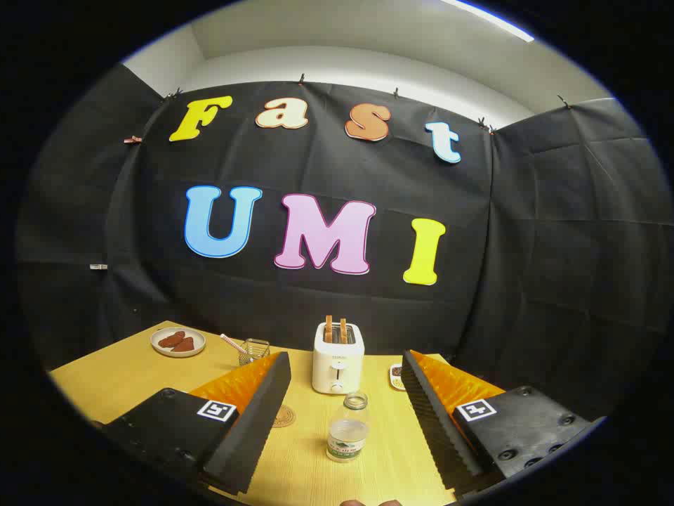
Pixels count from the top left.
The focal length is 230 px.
### Is it the plate at x=183, y=353 or the round woven coaster at x=283, y=415 that's closer to the camera? Reply in plain English.
In the comparison between the plate at x=183, y=353 and the round woven coaster at x=283, y=415, the closer to the camera is the round woven coaster.

### Which is nearer in depth, the white toaster at x=337, y=358 or pixel x=280, y=161? Reply in plain English.
Between the white toaster at x=337, y=358 and pixel x=280, y=161, the one more in the foreground is the white toaster at x=337, y=358.

### Pixel x=462, y=223 is how far from the camera? A rough figure will do. Reply in plain English.
The distance between the lens and pixel x=462, y=223 is 34 inches.

### How far into the scene is pixel x=526, y=162, counting from the camera? A rough figure will do. Reply in plain English.
From the lens, pixel x=526, y=162 is about 27 inches away.

### distance from camera to pixel x=421, y=223? A rough figure will do. Reply in plain English.
The camera is separated from pixel x=421, y=223 by 34 inches.

